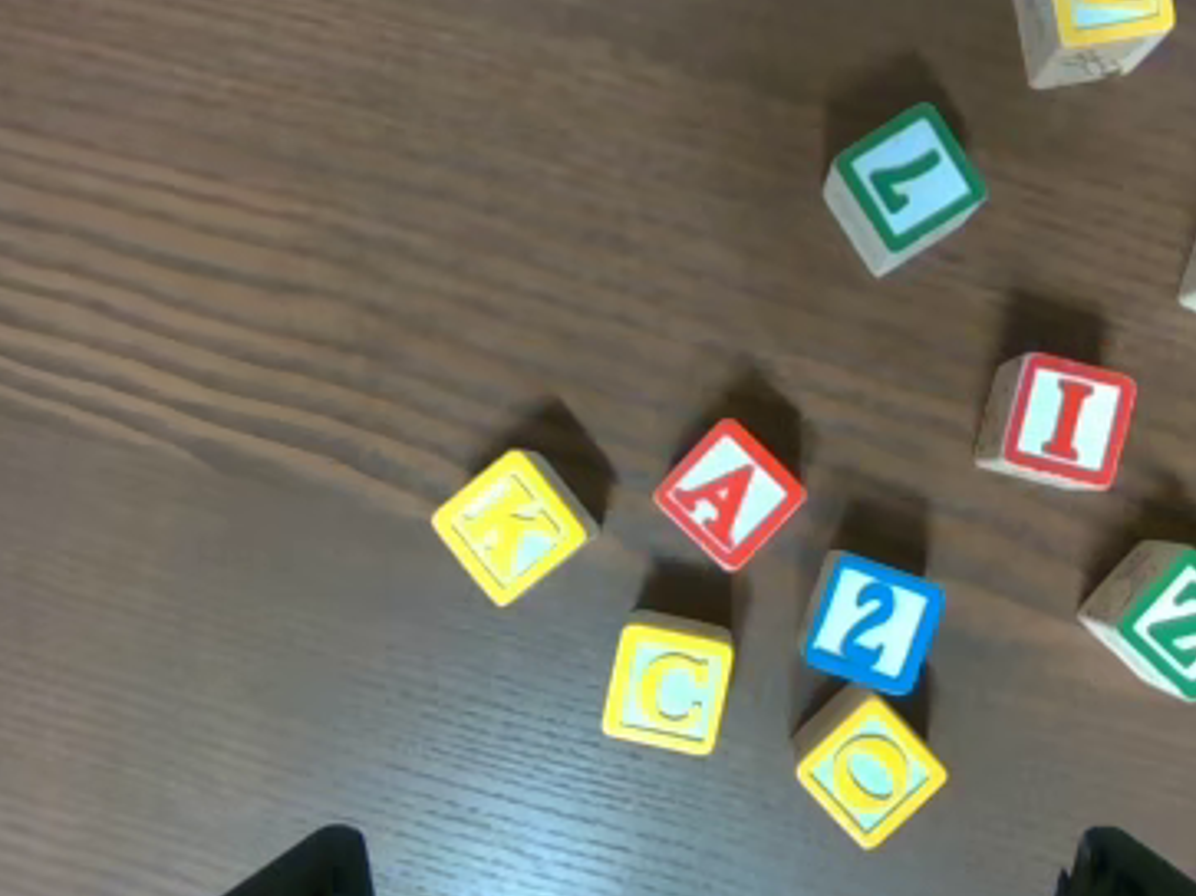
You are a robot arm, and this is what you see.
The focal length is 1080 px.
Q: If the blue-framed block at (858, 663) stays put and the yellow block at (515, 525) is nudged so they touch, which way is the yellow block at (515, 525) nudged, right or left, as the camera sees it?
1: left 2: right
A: 2
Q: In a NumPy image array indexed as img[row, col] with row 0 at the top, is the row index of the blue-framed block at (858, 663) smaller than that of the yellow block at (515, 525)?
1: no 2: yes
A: 1
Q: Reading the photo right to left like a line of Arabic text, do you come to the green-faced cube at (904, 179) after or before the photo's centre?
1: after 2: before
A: 2
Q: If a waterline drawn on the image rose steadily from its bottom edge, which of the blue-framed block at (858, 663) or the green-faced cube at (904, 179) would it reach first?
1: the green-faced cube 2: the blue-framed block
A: 2
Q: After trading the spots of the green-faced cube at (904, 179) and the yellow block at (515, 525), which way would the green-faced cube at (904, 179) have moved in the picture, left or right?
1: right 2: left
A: 2
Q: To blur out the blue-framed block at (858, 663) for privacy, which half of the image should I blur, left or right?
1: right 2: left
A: 1
